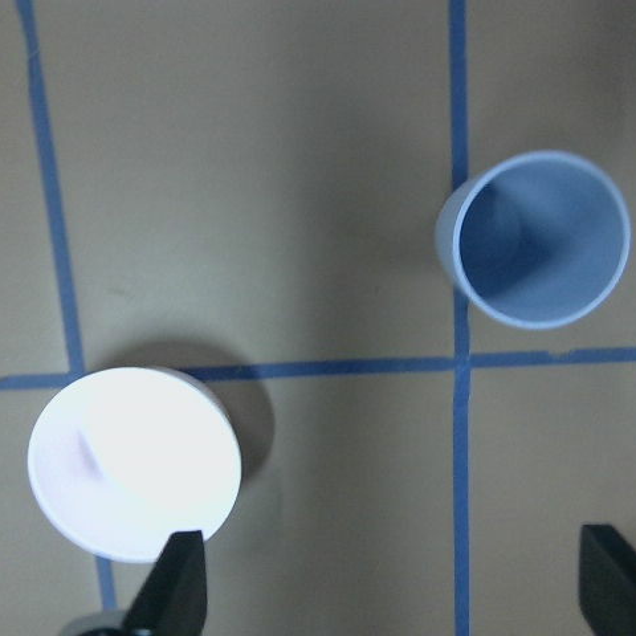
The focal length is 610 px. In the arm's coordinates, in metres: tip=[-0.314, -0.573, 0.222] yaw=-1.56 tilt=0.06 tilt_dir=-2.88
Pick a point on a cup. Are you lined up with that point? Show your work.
Cup: pixel (535, 232)
Spot straight below the gripper: (354, 351)
Gap right in the picture: about 0.105 m
Gap up in the picture: about 0.074 m
Picture right, in the arm's axes = (cos(yaw), sin(yaw)) = (cos(-1.56), sin(-1.56)) = (0.011, -1.000)
Picture up, in the arm's axes = (-sin(yaw), cos(yaw)) = (1.000, 0.011)
Move = gap right * picture right + gap up * picture up = 0.105 * (0.011, -1.000) + 0.074 * (1.000, 0.011) = (0.075, -0.104) m
New position = tip + move = (-0.314, -0.573) + (0.075, -0.104) = (-0.239, -0.677) m
Distance to move = sqrt(0.075^2 + (-0.104)^2) = 0.128 m
Lined up (within 0.02 m)? 0.128 >= 0.02, so no
